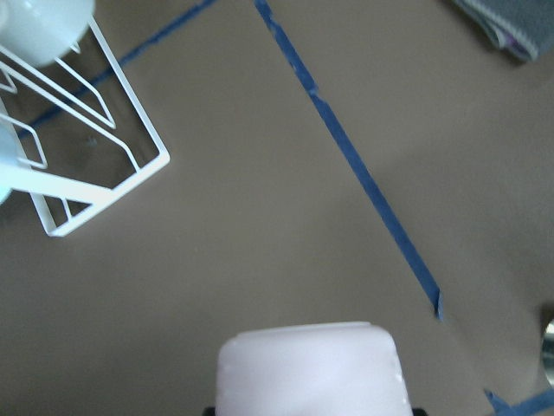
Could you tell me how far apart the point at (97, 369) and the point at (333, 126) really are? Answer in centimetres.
28.4
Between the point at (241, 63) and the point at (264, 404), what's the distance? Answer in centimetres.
29.6
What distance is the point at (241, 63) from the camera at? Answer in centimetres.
34.2
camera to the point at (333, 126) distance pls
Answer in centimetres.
31.6
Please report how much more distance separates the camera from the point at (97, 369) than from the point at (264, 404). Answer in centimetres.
23.7
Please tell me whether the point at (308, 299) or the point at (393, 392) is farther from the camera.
point at (308, 299)
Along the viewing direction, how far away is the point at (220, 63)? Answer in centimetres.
34.7
